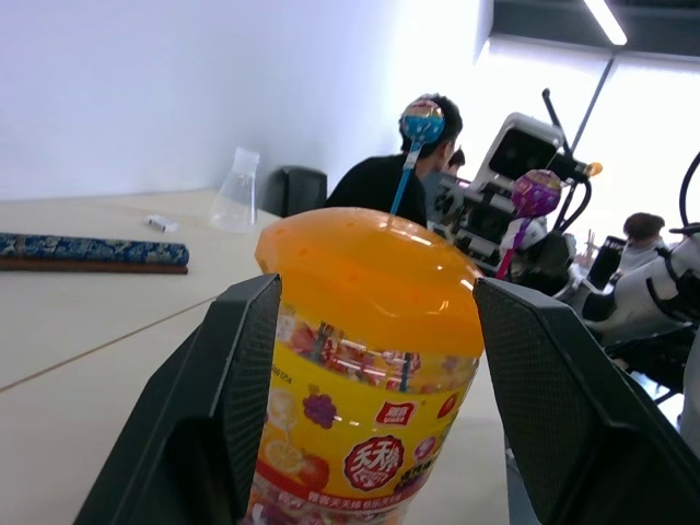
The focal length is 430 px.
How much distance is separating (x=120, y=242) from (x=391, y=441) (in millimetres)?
489

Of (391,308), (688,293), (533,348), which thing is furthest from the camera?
(688,293)

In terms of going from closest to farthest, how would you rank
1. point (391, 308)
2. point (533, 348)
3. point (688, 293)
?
1. point (533, 348)
2. point (391, 308)
3. point (688, 293)

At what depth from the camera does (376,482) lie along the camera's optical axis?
0.21 meters

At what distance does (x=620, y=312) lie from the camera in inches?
16.41

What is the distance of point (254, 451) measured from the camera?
0.07 metres

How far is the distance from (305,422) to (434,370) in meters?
0.06

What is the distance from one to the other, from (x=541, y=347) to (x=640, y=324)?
1.372ft

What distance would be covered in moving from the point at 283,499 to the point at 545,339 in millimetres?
190

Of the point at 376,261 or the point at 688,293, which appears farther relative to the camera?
the point at 688,293

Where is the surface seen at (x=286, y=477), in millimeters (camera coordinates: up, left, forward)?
(-104, 30, 210)

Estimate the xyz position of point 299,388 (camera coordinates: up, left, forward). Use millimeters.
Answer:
(-56, 22, 197)

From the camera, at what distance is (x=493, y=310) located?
0.308ft

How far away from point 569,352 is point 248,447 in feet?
0.17

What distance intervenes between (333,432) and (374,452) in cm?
2.2

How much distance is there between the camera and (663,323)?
1.286 ft

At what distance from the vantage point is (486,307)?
10.1cm

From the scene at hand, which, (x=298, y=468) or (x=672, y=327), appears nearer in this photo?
(x=298, y=468)

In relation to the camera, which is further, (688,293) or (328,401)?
(688,293)

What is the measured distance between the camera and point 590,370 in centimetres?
6.3

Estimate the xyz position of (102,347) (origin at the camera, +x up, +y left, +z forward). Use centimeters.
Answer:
(-7.6, 22.9, 40.1)

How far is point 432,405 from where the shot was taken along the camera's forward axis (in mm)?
199

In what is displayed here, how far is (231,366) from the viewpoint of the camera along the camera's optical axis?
0.06m
